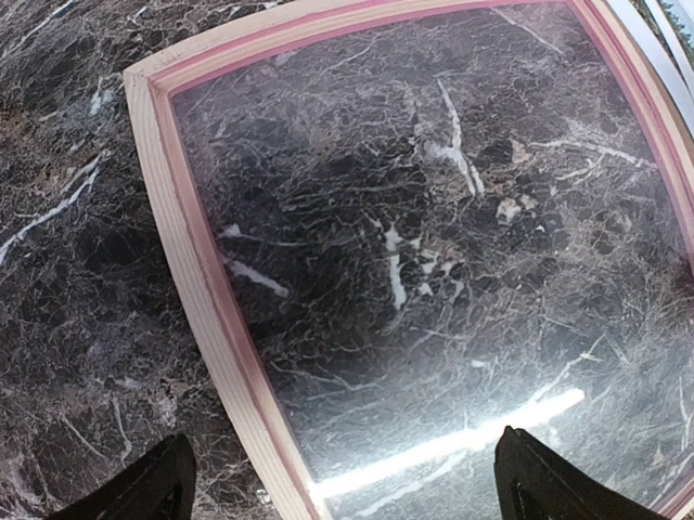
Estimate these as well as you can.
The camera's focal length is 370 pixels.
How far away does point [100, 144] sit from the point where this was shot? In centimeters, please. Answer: About 18.0 cm
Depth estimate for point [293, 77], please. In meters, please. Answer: About 0.187 m
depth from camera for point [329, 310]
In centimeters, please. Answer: About 17.7 cm
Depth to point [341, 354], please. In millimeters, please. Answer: About 175 mm
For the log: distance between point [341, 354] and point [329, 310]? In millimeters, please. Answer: About 22 mm
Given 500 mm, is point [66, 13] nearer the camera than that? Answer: Yep
